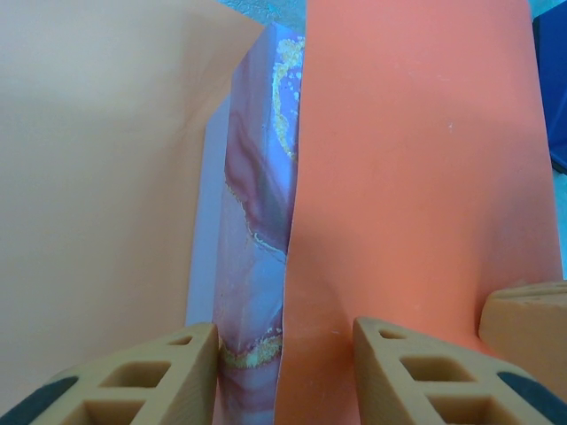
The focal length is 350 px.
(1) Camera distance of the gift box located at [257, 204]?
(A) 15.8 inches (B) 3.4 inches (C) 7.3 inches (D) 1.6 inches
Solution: (B)
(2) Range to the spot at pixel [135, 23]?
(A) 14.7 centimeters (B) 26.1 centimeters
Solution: (A)
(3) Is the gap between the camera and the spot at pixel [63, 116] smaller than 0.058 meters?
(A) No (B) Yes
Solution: (A)
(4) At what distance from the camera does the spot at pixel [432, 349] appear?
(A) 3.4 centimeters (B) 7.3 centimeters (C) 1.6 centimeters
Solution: (B)
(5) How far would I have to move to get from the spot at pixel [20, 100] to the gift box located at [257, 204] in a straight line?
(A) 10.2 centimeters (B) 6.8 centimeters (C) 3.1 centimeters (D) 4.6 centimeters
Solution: (A)
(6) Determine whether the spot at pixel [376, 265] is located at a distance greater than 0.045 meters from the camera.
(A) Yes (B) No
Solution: (A)
